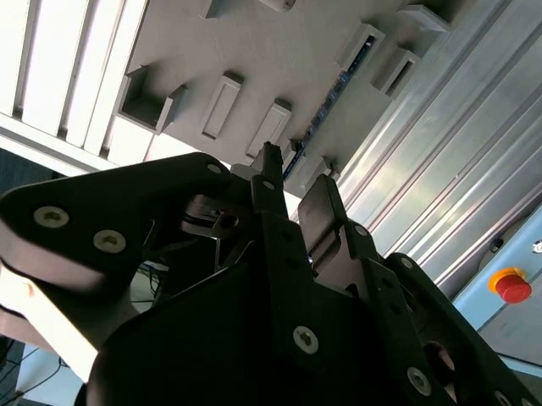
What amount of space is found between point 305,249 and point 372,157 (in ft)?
0.82

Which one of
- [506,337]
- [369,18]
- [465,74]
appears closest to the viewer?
[369,18]

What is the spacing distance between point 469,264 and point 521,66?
0.21 meters

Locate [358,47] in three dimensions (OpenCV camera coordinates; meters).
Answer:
(0.066, -0.114, 0.248)

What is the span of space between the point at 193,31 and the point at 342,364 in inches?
10.30

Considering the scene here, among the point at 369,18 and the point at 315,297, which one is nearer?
the point at 315,297

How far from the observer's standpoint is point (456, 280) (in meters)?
0.40

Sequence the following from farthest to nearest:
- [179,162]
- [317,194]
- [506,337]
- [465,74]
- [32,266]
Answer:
[506,337], [465,74], [317,194], [179,162], [32,266]

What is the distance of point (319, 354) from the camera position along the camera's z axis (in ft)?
0.21

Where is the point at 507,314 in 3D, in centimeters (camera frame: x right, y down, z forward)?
(27.4, 13.1, 38.2)

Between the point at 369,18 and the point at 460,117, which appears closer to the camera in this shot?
the point at 369,18

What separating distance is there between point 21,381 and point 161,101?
2.13m

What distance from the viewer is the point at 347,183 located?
1.107 ft

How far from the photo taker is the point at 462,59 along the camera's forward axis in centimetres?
27.6

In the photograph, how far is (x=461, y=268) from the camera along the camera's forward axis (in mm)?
387

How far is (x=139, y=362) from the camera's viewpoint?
5.5 centimetres

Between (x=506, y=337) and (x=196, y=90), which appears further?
(x=506, y=337)

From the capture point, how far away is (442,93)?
0.29 meters

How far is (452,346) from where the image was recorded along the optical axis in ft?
0.33

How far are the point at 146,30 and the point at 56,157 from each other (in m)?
0.16

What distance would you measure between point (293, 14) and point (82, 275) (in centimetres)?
25.0

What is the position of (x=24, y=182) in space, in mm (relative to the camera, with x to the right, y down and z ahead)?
(-912, -68, 1235)

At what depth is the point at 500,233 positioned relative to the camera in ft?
1.19
